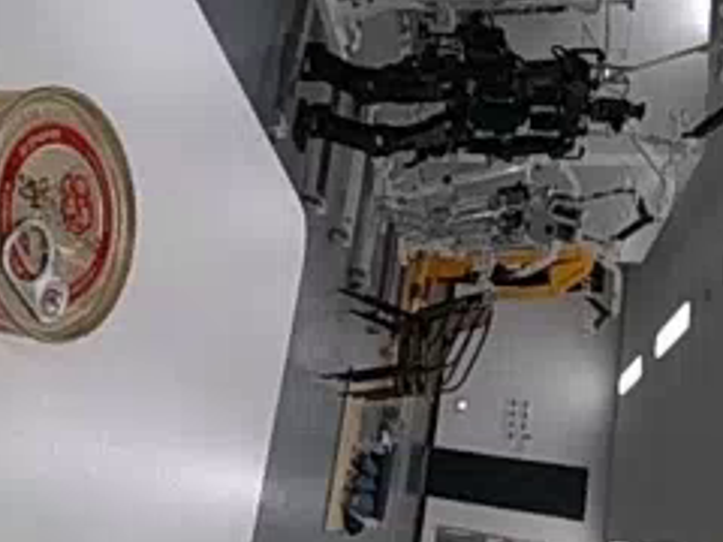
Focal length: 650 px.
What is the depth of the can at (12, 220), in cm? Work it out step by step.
Real size ≈ 6.8 cm
Opposite edges: (12, 91), (12, 332)
Size in pixels = 332 - 91 = 241 px
Depth = focal length · real size / size in pixels = 650 · 6.8 / 241 = 18.3 cm
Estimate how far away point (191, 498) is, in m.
0.398
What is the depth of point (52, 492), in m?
0.275
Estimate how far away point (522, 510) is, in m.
9.572
